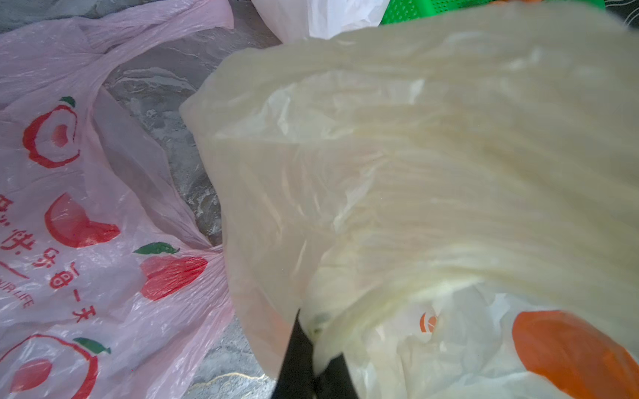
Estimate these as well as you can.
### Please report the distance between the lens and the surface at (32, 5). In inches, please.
8.8 in

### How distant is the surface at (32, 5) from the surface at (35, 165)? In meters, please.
0.154 m

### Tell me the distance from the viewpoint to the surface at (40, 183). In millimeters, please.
201 mm

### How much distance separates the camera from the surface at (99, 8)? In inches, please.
9.5 in

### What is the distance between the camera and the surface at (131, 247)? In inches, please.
8.8 in

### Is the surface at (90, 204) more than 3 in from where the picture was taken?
Yes

